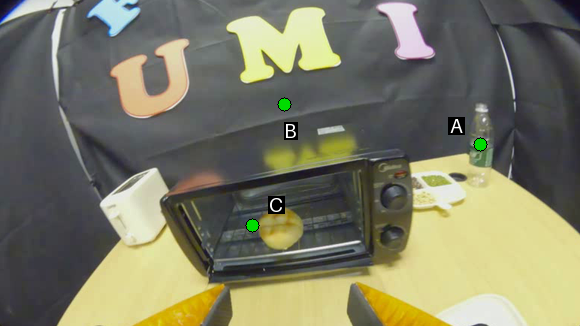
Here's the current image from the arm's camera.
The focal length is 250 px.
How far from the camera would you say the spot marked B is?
0.82 meters or so.
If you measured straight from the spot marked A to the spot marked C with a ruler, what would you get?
About 0.55 meters, straight-line.
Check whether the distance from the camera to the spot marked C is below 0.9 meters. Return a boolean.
True
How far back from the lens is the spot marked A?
Roughly 0.43 meters.
